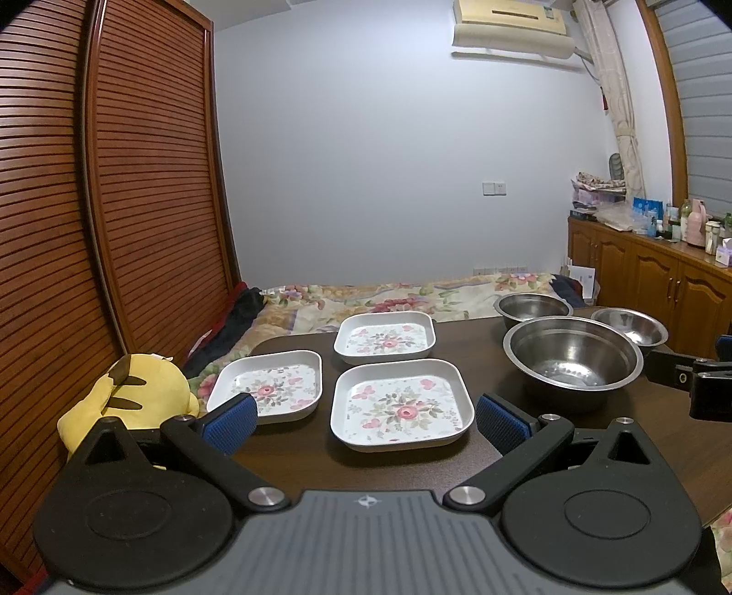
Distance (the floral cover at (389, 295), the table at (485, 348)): 1.01 meters
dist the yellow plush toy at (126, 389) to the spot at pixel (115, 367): 0.06 meters
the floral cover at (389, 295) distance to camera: 1.46 meters
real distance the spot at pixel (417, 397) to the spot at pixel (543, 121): 2.26 meters
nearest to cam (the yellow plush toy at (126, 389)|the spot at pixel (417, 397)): The spot at pixel (417, 397)
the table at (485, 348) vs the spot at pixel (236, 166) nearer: The table at (485, 348)
